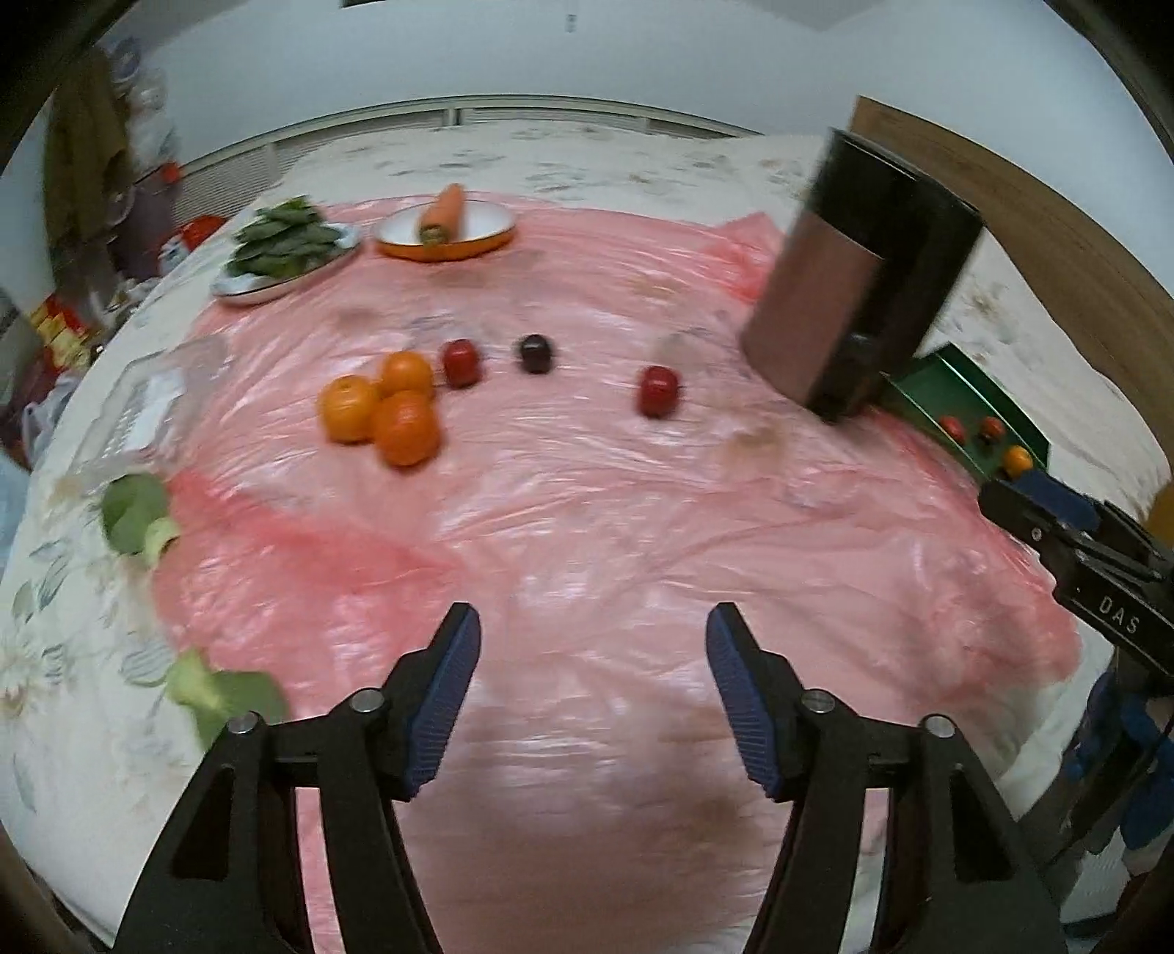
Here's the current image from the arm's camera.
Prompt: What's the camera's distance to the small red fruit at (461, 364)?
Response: approx. 11.3 inches

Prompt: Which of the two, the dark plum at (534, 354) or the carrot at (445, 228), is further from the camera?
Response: the carrot

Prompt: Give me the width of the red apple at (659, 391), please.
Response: approx. 1.2 inches

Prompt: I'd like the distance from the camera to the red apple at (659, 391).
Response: approx. 11.2 inches

